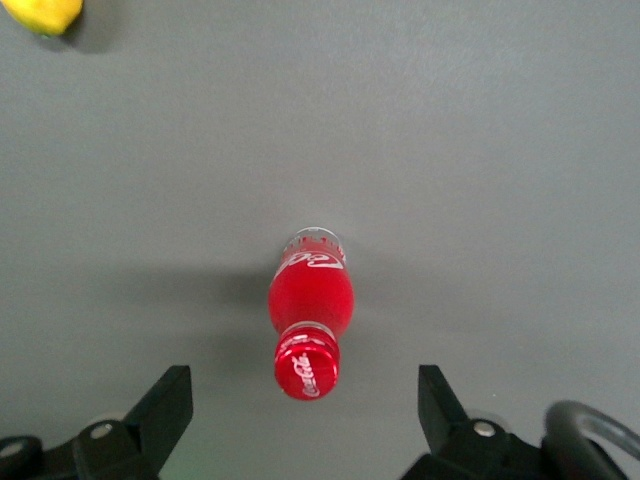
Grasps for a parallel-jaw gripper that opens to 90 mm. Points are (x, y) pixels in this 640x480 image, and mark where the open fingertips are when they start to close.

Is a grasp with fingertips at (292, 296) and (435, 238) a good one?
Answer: No

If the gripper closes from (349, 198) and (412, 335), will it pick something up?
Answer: No

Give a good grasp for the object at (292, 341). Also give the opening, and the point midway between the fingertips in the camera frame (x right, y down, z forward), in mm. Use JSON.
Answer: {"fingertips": [[241, 360], [381, 317]], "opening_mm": 67, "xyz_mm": [-6, 45, 176]}

